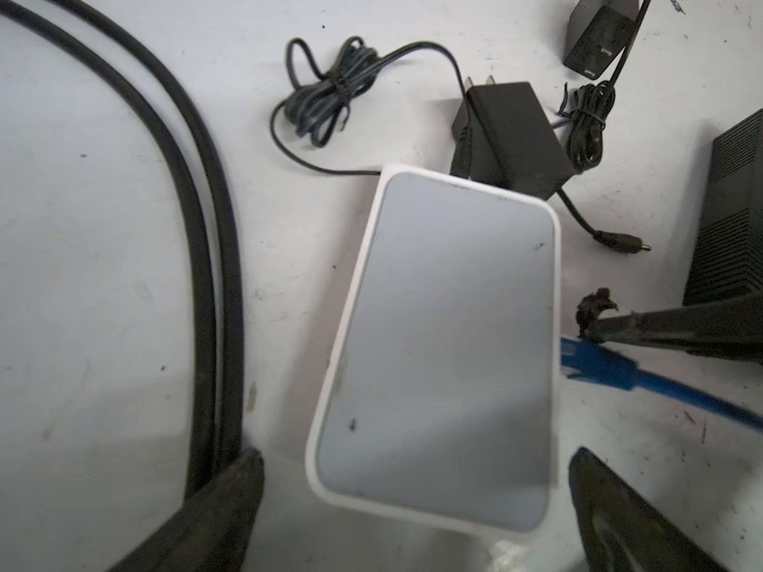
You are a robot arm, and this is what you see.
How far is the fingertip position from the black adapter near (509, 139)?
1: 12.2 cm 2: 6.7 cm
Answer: 1
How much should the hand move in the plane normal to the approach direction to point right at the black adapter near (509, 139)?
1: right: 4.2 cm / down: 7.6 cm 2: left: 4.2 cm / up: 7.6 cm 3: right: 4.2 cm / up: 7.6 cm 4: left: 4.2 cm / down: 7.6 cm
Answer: 3
